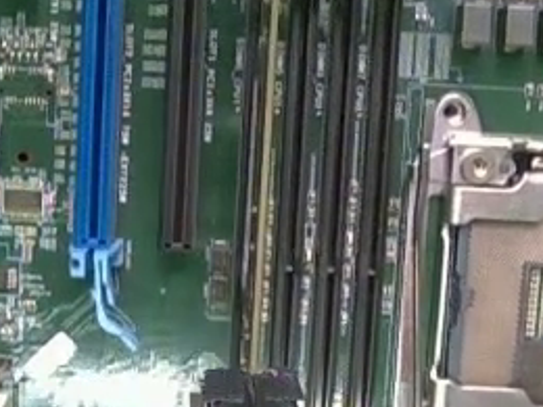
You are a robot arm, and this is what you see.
Q: What's the distance from my viewpoint to pixel (124, 249)? Answer in cm. Reply in plain English.
A: In camera coordinates, pixel (124, 249) has a depth of 21 cm.
Q: Distance, pixel (124, 249) to pixel (504, 21)? Answer in cm. Reply in plain English.
A: The vector from pixel (124, 249) to pixel (504, 21) has a length of 11 cm.
Q: How far away does pixel (391, 232) sit from the point where this was shot? Answer in cm. Reply in plain English.
A: From the look of it, pixel (391, 232) is 21 cm from the camera.
Q: Looking at this photo, what's the depth of pixel (504, 21)? Answer in cm. Reply in plain English.
A: Pixel (504, 21) appears at a camera distance of 20 cm.
Q: is the camera less than 11 cm away from pixel (21, 186)
A: No
Q: If you measured straight from pixel (38, 201) to pixel (285, 393) with a ruler, what would you get? Answer in cm. Reply in plain English.
A: The vector from pixel (38, 201) to pixel (285, 393) has a length of 9 cm.
Q: Check whether the distance from the camera to pixel (38, 201) exceeds 30 cm.
A: No
